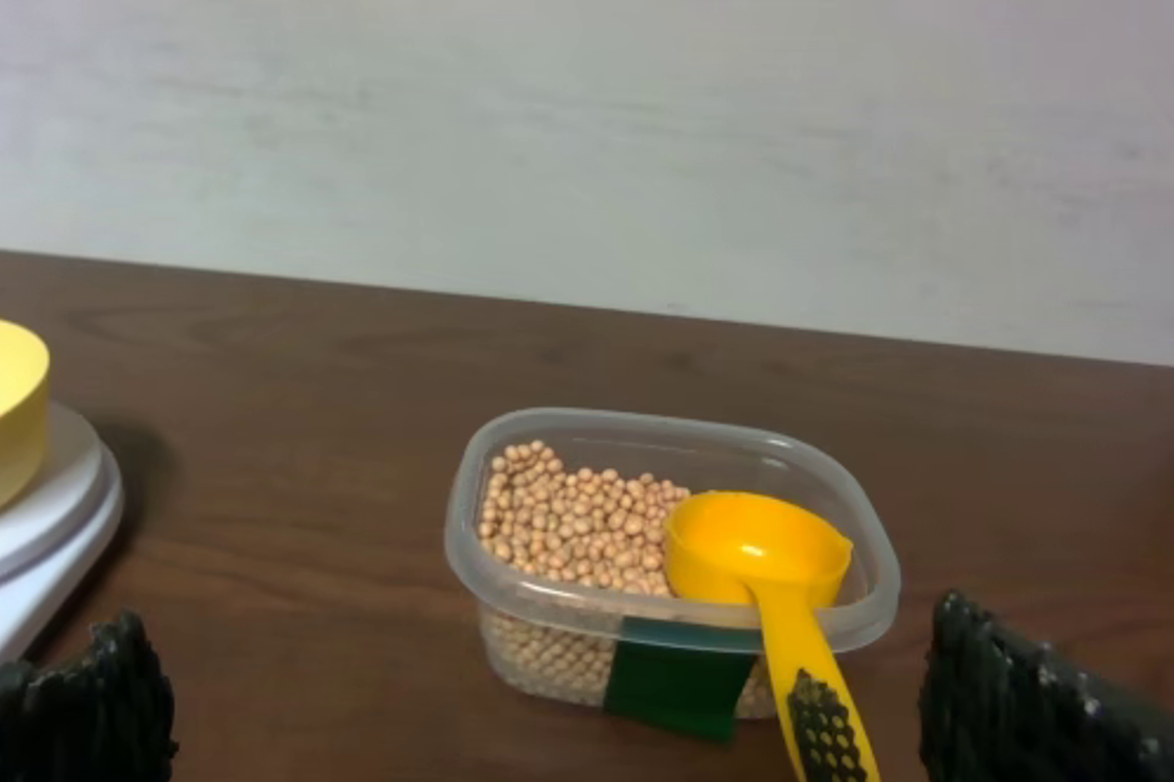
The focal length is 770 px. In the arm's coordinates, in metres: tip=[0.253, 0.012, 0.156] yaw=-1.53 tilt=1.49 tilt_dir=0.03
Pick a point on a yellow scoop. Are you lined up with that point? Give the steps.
Yellow scoop: pixel (757, 552)
Spot straight below the gripper: below the picture
Offset right in the picture: about 0.095 m
Offset up in the picture: about 0.164 m
Picture right, in the arm's axes = (cos(yaw), sin(yaw)) = (cos(-1.53), sin(-1.53)) = (0.041, -0.999)
Picture up, in the arm's axes = (-sin(yaw), cos(yaw)) = (0.999, 0.041)
Move = offset right * picture right + offset up * picture up = 0.095 * (0.041, -0.999) + 0.164 * (0.999, 0.041) = (0.168, -0.088) m
Goal = tip + move = (0.253, 0.012) + (0.168, -0.088) = (0.421, -0.076) m
Distance to move = sqrt(0.168^2 + (-0.088)^2) = 0.190 m
Lined up (within 0.02 m)? 0.190 >= 0.02, so no
